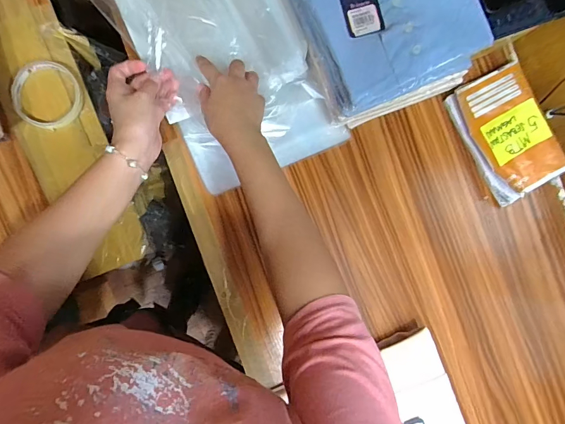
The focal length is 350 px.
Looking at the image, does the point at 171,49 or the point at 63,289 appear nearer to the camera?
the point at 63,289

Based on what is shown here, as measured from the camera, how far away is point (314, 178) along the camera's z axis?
53.8 cm

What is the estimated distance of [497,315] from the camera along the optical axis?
58.5 centimetres

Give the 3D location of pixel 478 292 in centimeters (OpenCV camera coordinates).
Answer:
(32.1, 13.2, 58.4)

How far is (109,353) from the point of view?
10.15 inches

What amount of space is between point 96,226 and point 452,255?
0.517m

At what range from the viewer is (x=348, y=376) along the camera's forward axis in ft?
0.887

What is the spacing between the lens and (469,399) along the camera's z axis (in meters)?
0.561

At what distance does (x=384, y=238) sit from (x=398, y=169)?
11.1cm

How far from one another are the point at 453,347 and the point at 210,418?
1.483ft

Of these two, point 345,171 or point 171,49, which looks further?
point 345,171

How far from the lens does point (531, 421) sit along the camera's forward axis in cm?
58.1

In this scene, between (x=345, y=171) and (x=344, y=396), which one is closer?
(x=344, y=396)

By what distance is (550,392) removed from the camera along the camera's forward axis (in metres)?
0.590

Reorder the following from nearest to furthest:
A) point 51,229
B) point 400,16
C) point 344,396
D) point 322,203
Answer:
point 344,396, point 51,229, point 400,16, point 322,203

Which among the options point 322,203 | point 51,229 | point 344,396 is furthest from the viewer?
point 322,203

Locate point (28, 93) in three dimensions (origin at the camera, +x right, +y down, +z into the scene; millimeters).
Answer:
(-334, -155, 463)

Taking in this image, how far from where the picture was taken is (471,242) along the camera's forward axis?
58.4 centimetres

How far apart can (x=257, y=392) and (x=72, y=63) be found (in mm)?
475

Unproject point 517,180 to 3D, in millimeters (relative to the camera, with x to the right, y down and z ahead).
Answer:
(384, -50, 591)

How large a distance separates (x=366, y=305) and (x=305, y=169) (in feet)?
0.745

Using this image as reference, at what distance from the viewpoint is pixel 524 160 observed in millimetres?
599

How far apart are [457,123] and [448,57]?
15.1cm
